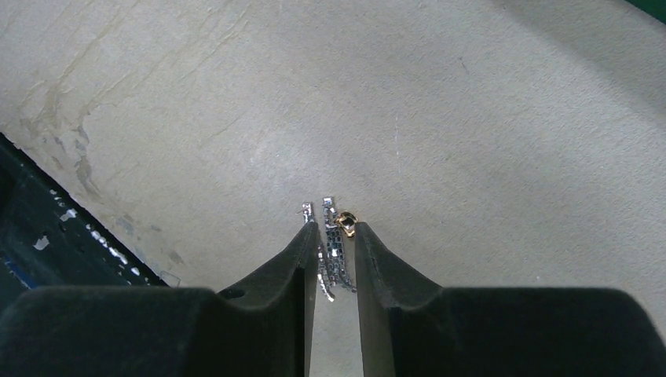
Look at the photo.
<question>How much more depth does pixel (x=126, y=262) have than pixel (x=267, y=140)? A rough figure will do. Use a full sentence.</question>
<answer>With pixel (x=267, y=140) set to zero depth, pixel (x=126, y=262) sits at 3 centimeters.</answer>
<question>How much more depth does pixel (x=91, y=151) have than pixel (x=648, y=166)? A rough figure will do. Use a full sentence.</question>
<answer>With pixel (x=648, y=166) set to zero depth, pixel (x=91, y=151) sits at 6 centimeters.</answer>
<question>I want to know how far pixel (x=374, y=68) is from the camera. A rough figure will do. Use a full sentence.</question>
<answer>The range from the camera to pixel (x=374, y=68) is 15 centimeters.</answer>
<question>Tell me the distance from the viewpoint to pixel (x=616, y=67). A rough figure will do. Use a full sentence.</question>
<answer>Measured from the camera, pixel (x=616, y=67) is 13 centimeters away.</answer>
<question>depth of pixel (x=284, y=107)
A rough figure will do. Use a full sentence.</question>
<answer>Pixel (x=284, y=107) lies at roughly 16 centimeters from the camera.</answer>
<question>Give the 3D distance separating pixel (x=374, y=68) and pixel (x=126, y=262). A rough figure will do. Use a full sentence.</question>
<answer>Going straight from pixel (x=374, y=68) to pixel (x=126, y=262) covers 17 centimeters.</answer>
